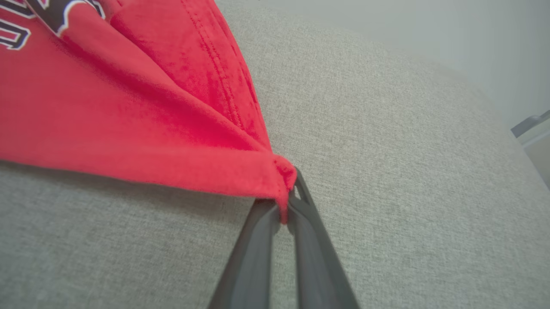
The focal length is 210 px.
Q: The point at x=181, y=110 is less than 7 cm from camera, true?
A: No
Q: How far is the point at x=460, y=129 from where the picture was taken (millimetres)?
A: Approx. 222 mm
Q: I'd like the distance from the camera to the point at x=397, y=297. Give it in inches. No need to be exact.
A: Approx. 5 in
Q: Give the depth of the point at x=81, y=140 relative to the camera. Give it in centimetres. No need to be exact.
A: Approx. 12 cm
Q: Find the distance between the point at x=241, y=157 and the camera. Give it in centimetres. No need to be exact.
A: Approx. 11 cm
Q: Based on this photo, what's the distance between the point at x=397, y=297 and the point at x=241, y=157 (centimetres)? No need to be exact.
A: Approx. 12 cm
